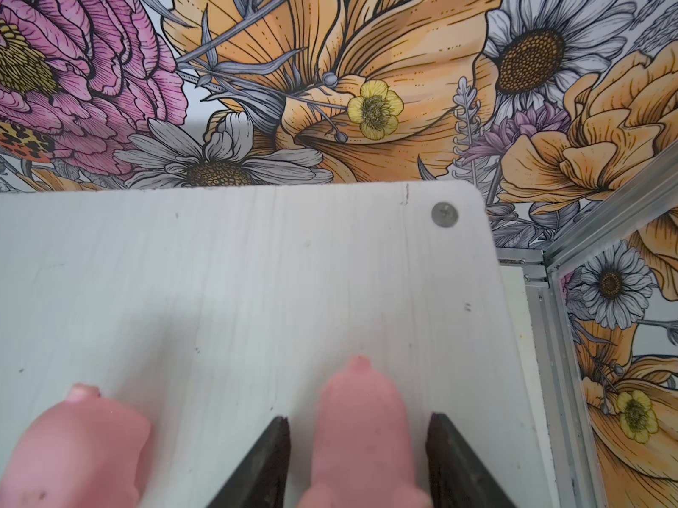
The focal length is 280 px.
Measured sideways from the fingers, the position of the small pink soft-plastic pig seen at column 74, row 457 is 7.8 centimetres to the left.
Pointing the fingers straight at the screw seen at column 444, row 212 calls for a shift of 4.2 centimetres to the right and 4.9 centimetres up.
Measured along the approach axis, the fingertips are short of the screw seen at column 444, row 212 by 6.9 centimetres.
